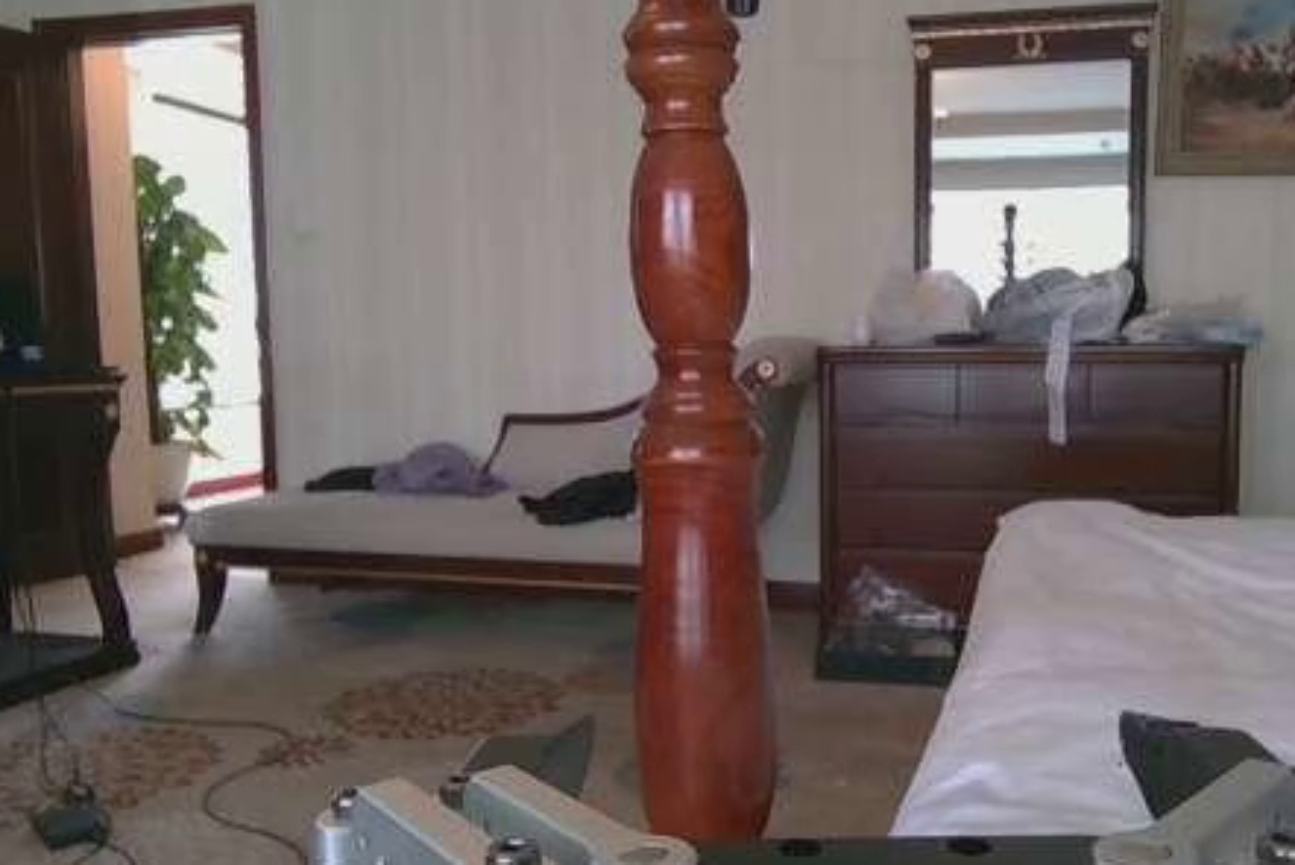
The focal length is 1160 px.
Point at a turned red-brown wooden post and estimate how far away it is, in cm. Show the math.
Pixel: (707, 734)
Edge pixels: (640, 297), (746, 293)
Span in pixels = sqrt((746 - 640)^2 + (297 - 293)^2) = 106 px
True span ≈ 6.7 cm
Depth = focal length * true span / span in pixels = 1160 * 6.7 / 106 = 73.3 cm
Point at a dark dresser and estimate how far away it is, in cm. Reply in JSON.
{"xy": [933, 429], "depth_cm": 328.2}
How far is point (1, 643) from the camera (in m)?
3.073
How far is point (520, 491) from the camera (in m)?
3.940
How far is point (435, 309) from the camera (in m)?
4.100
